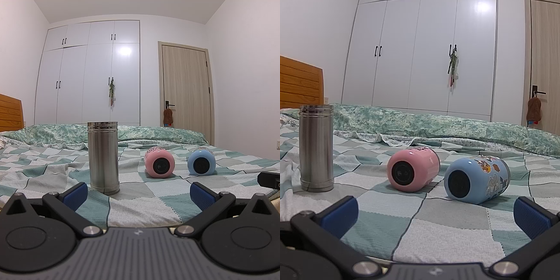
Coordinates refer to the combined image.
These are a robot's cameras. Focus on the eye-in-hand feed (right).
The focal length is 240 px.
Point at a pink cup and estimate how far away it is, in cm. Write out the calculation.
Pixel: (412, 170)
Edge pixels: (404, 149), (423, 187)
Span in the image = sqrt((423 - 404)^2 + (187 - 149)^2) = 42 px
Physical span: about 7.8 cm
Distance from the camera = focal length * physical span / span in the image = 240 * 7.8 / 42 = 44.6 cm
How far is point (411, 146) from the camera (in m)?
1.125
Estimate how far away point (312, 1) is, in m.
1.876
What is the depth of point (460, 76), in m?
2.344
